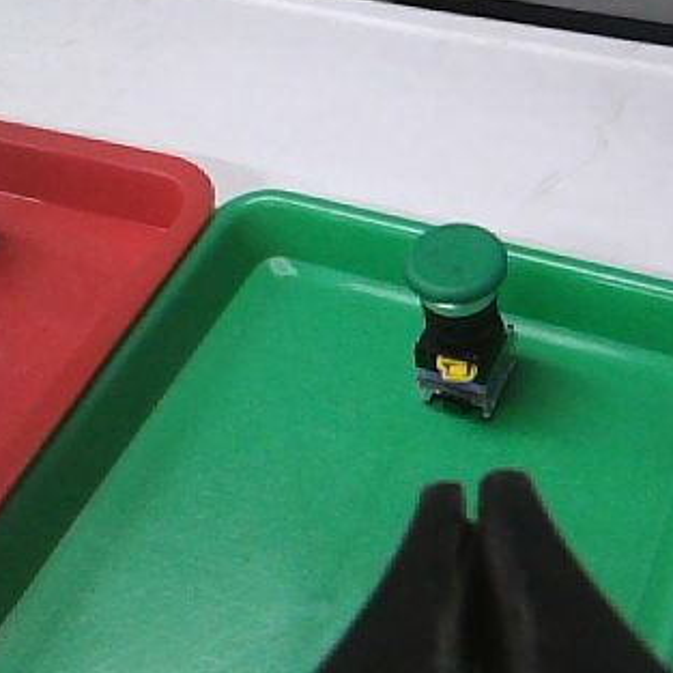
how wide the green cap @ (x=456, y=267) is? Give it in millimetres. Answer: About 36 mm, judging by the image.
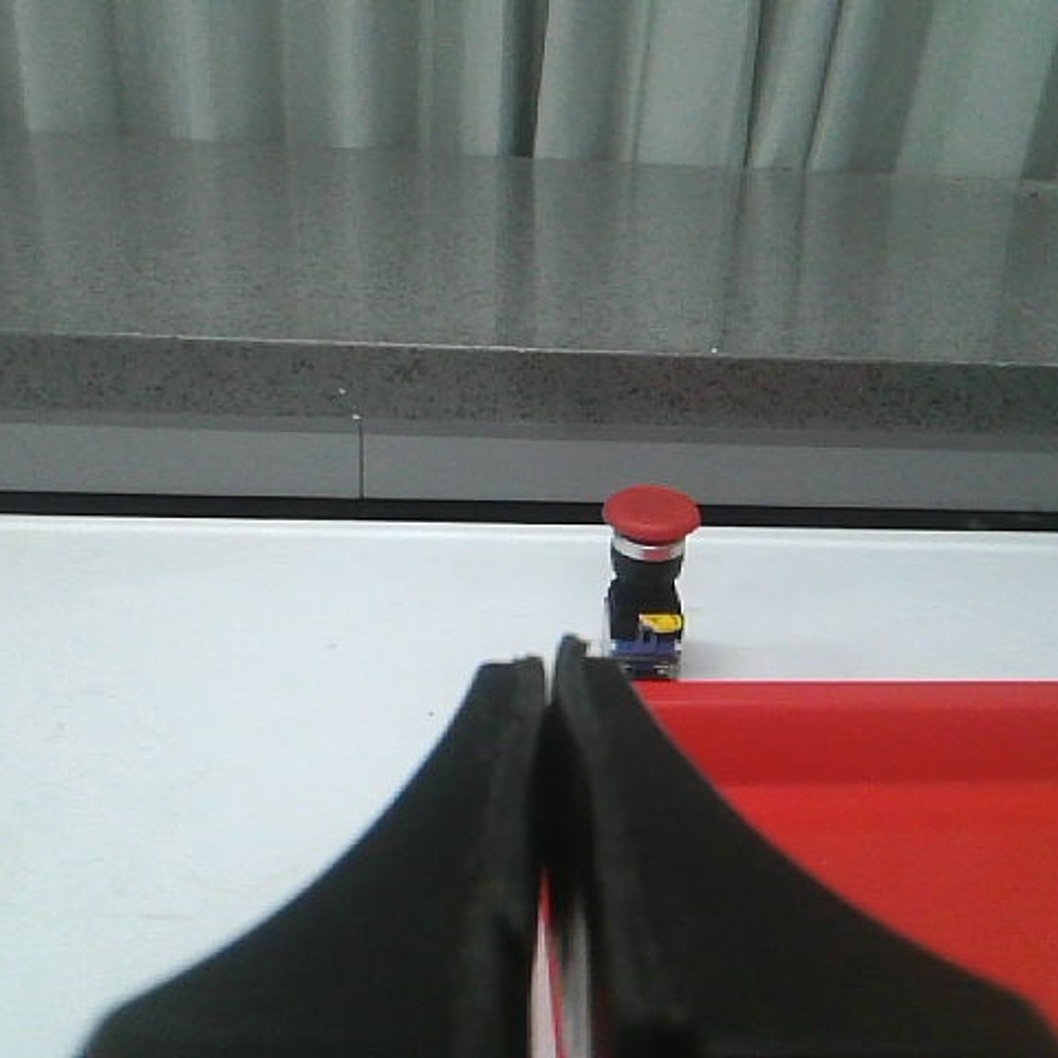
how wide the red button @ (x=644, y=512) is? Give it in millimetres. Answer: About 37 mm, judging by the image.
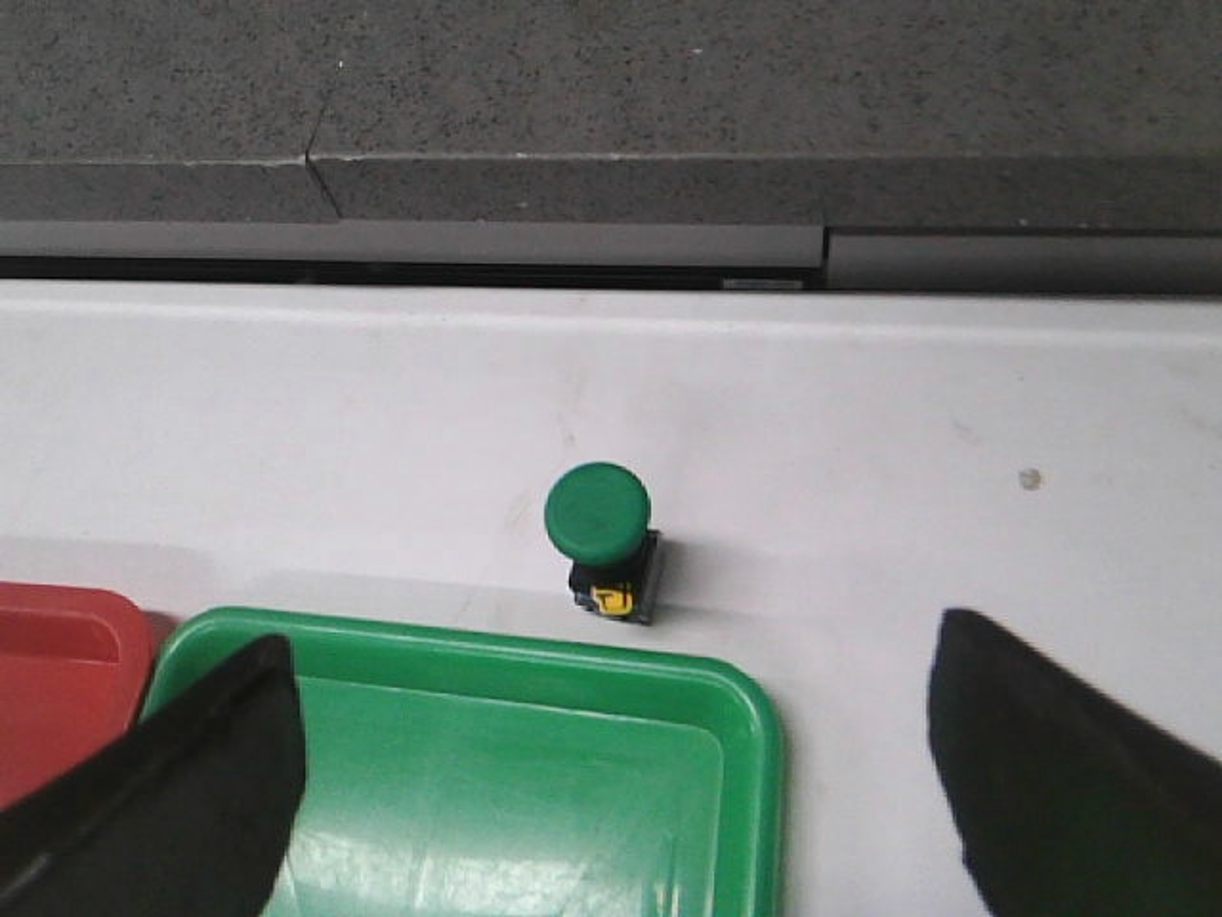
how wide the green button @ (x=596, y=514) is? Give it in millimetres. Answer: About 37 mm, judging by the image.
